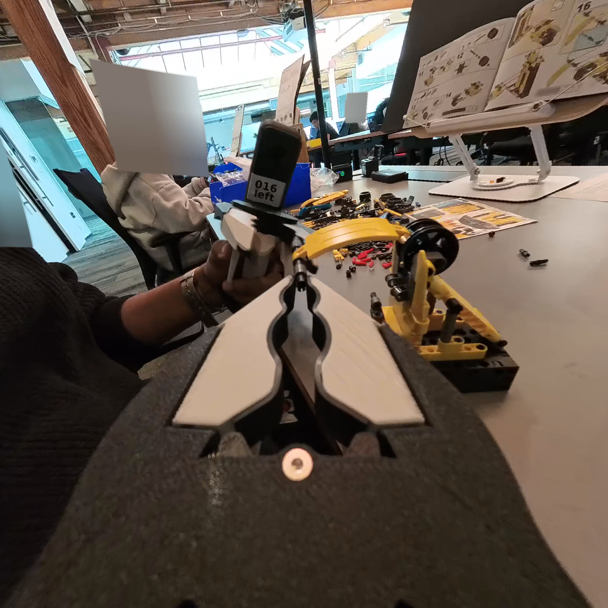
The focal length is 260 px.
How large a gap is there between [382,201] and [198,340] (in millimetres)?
632

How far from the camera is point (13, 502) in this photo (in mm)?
148

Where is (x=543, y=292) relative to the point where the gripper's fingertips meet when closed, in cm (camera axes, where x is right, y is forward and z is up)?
(23.8, 10.1, -0.3)

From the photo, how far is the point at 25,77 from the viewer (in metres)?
4.26

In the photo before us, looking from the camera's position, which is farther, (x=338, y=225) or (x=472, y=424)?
(x=338, y=225)

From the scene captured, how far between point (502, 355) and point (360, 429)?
0.16 metres

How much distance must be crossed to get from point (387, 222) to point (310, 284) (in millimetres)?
66

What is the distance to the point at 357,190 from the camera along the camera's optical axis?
79.8 cm

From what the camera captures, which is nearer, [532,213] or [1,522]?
[1,522]

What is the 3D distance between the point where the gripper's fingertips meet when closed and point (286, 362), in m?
0.12

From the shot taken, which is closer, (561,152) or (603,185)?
(603,185)

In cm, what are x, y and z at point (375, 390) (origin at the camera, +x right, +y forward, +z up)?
(2.0, 7.2, -2.5)

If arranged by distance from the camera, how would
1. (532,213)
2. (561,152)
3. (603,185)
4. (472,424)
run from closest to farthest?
(472,424), (532,213), (603,185), (561,152)

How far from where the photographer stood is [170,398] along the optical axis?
69 mm

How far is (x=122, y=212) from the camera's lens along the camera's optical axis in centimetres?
116.5

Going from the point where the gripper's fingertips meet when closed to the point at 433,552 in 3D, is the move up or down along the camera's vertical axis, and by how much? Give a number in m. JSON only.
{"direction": "down", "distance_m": 0.055}

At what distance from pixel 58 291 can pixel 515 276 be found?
47.9 centimetres

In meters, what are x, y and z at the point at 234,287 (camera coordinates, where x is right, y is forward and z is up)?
(-0.071, 0.261, 0.017)

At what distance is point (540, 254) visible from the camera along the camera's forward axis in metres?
0.31

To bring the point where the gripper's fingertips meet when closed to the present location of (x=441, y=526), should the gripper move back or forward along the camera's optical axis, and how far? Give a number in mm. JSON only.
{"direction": "back", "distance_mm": 109}

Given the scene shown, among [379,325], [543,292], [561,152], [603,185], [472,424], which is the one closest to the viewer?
[472,424]

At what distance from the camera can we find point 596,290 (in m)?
0.24

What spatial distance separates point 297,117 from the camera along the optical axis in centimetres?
136.6

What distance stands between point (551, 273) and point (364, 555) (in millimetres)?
356

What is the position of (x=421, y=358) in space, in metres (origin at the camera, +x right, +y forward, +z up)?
(0.038, 0.083, -0.018)

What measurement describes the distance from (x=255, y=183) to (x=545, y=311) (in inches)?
12.32

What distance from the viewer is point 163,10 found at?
4423mm
